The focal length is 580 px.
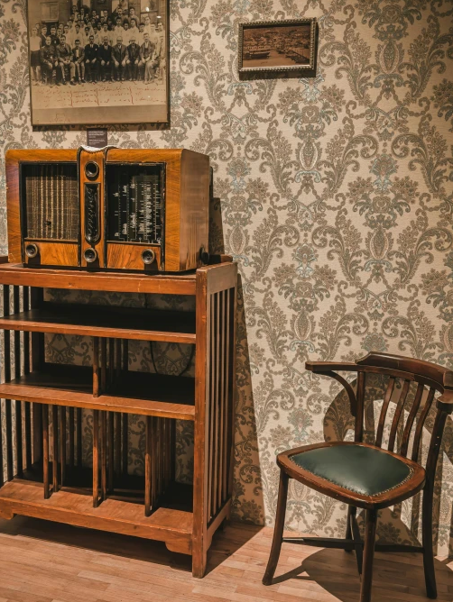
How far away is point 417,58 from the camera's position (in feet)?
6.56

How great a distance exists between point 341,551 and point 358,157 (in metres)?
1.45

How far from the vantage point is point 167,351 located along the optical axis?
2392 mm

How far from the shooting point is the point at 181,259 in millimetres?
1939

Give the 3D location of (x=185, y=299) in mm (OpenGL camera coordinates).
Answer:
(-165, 6, -2348)

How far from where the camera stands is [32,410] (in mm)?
2593

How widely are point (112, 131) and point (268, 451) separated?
1.43m

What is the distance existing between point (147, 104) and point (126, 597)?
176 cm

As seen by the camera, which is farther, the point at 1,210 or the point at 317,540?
the point at 1,210

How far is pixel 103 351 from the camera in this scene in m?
2.14

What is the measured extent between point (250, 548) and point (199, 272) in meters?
1.07

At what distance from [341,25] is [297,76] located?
22 cm

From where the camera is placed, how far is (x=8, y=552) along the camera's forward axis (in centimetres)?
210

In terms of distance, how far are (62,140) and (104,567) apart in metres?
1.66

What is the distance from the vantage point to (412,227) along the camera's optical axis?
208 centimetres

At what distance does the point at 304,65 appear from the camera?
2091 millimetres

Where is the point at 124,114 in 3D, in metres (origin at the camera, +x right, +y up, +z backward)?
(-0.40, 0.74, -2.31)

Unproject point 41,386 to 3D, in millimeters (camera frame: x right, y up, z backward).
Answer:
(-692, -318, -2180)

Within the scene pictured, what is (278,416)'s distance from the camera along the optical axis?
228 centimetres

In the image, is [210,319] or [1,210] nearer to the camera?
[210,319]
